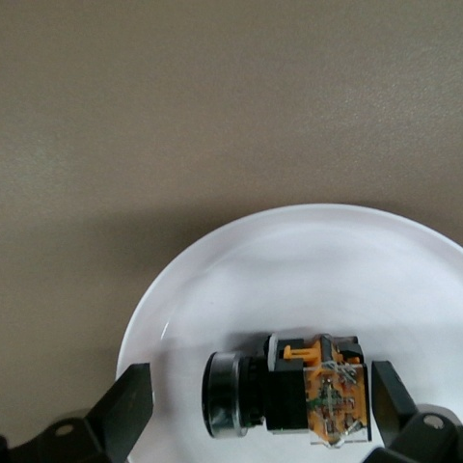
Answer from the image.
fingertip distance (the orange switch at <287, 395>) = 0.020 m
